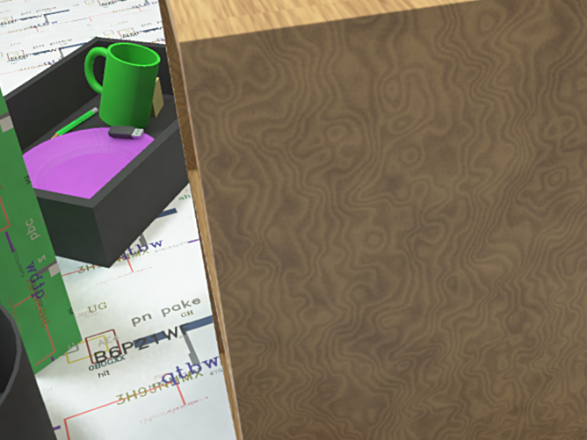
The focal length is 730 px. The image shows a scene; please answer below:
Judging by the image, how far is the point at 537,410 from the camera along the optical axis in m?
0.36

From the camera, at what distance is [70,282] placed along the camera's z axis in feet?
2.39

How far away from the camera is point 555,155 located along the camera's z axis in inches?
10.81

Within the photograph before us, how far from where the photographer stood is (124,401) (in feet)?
1.96

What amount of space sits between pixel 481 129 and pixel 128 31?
113.0 centimetres

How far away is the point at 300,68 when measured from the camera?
9.13 inches

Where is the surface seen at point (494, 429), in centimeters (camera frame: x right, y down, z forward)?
(10.0, 10.5, 36.4)

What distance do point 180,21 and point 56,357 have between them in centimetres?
47.8

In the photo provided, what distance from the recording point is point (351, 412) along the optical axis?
13.08 inches

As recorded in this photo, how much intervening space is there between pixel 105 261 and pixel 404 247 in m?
0.51

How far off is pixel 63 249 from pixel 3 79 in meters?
0.52

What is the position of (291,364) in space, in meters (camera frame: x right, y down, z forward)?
(-0.001, 0.061, 0.306)

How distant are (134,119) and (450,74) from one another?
747 mm

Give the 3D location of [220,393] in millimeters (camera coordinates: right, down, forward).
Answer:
(-60, 142, 598)

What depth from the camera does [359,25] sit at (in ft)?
0.75

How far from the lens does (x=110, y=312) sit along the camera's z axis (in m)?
0.69

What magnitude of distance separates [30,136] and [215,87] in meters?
0.80

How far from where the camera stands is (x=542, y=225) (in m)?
0.29
